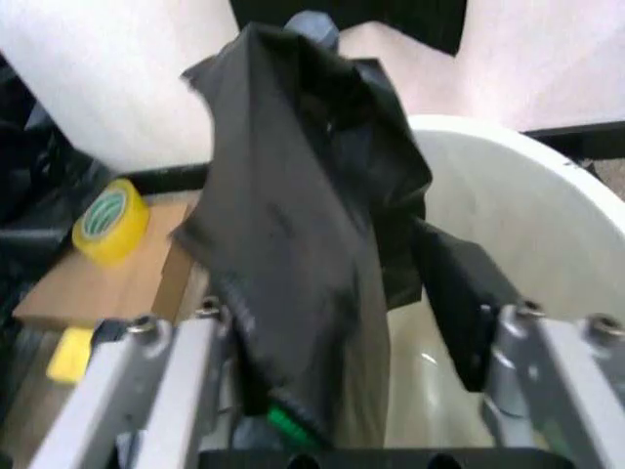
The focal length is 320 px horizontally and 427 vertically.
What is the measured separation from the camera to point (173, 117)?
57.8cm

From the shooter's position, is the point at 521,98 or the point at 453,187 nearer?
the point at 453,187

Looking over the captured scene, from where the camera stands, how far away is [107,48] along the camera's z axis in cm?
51.0

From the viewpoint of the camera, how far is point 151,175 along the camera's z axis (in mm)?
687

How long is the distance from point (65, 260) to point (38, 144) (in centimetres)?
20.7

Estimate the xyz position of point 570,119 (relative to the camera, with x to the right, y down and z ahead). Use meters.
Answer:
(0.390, -0.128, 0.464)

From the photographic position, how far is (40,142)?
65.0cm

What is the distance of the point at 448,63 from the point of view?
445mm

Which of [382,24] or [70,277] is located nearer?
[382,24]

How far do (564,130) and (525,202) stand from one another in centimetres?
35.5

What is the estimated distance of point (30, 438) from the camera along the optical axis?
1.614ft

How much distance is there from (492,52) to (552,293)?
0.957 ft

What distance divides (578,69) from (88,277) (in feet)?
2.62

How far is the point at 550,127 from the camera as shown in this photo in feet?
1.57

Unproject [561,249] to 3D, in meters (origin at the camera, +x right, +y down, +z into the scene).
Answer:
(0.179, 0.008, 0.221)

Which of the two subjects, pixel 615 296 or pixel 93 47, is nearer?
pixel 615 296

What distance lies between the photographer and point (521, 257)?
0.833ft
